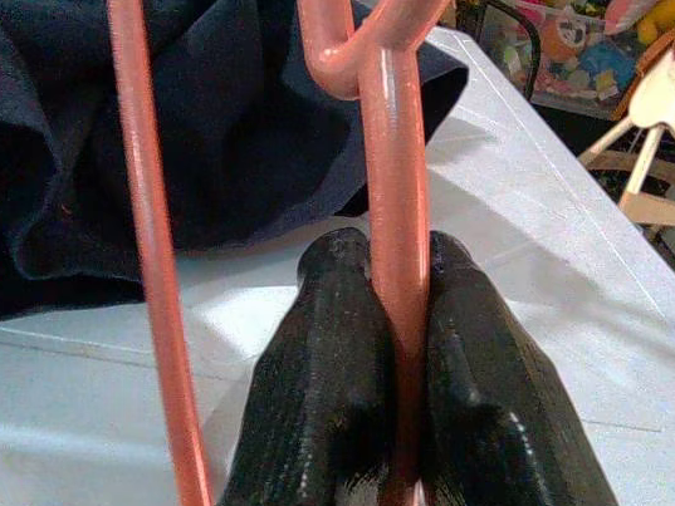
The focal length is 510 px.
camera range to the spot at (326, 261):
7.7 centimetres.
farther from lens, the spot at (593, 244) or the spot at (384, 313):
The spot at (593, 244).
the spot at (304, 196) distance from lens:
17.3 centimetres.
